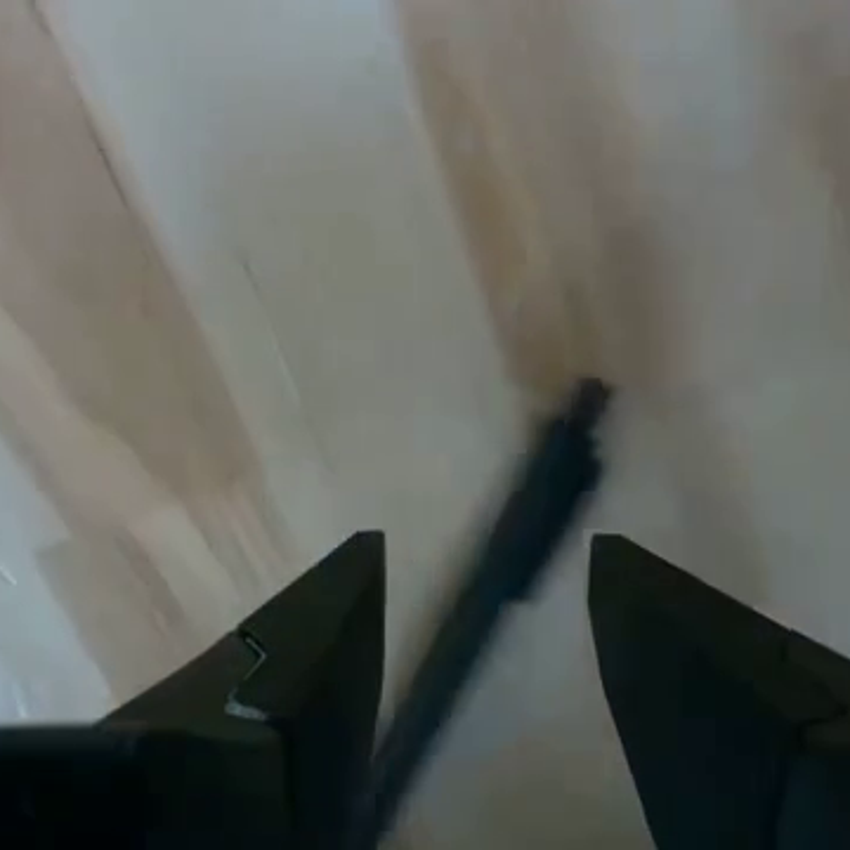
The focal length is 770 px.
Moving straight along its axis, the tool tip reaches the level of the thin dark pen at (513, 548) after three centimetres.
